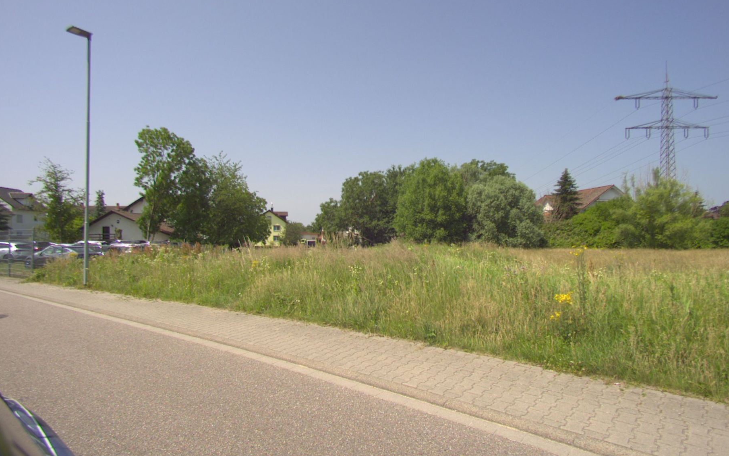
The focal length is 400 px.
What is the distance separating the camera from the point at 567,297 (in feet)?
18.2

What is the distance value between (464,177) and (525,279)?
52.7 m

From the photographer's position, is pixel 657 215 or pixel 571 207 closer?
pixel 657 215

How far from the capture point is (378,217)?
54.4m

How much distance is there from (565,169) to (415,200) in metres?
29.6

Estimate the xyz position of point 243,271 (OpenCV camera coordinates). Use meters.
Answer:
(-2.88, 1.02, 9.54)

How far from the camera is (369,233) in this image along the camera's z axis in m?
58.1

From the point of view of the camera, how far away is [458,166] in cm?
5595

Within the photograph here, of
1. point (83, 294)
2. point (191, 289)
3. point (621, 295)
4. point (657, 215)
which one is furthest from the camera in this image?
point (657, 215)

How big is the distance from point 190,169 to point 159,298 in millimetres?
53589

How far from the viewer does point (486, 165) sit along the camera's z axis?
59126mm

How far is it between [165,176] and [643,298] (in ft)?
184

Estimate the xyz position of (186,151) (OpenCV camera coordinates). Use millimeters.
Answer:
(-23262, -9664, 52375)

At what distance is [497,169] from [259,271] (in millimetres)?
53249

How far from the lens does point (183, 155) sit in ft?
171

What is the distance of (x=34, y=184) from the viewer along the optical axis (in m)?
49.5

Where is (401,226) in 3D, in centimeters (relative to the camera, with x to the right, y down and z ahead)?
(420, -16, 4599)

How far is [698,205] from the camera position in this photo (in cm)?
5082

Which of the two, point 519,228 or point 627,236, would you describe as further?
point 627,236

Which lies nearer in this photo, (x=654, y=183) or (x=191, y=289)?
(x=191, y=289)

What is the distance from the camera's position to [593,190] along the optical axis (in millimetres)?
75498

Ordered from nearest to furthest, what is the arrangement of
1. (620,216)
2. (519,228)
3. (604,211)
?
(519,228)
(620,216)
(604,211)

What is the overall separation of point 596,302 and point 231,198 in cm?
5395
